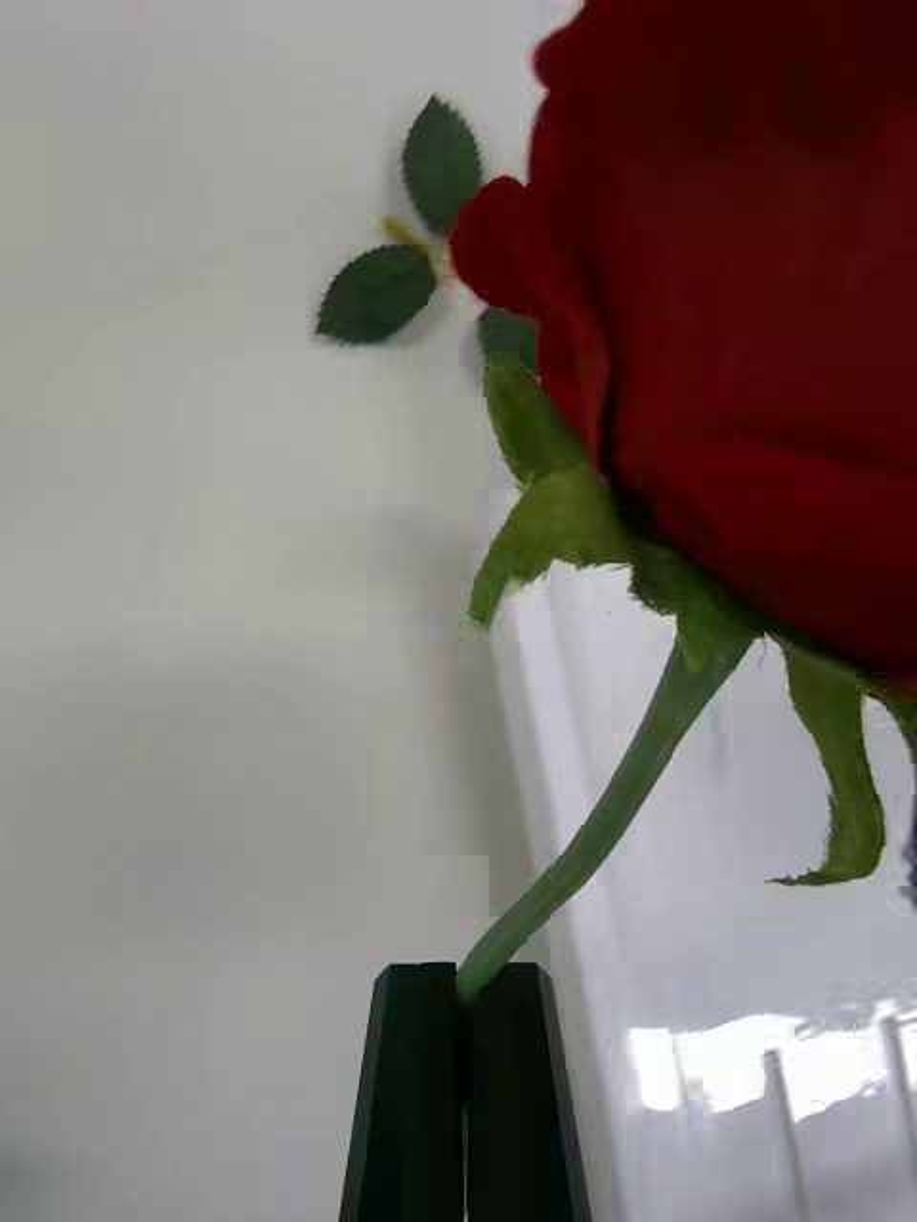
the large green leaf at pixel (377, 294) major axis length:
0.042 m
